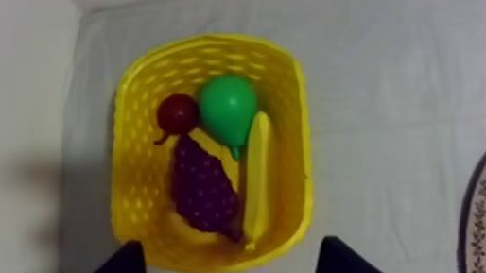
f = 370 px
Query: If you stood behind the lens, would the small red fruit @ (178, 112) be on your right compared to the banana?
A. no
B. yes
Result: A. no
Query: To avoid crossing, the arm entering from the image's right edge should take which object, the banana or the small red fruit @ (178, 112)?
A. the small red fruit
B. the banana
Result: B. the banana
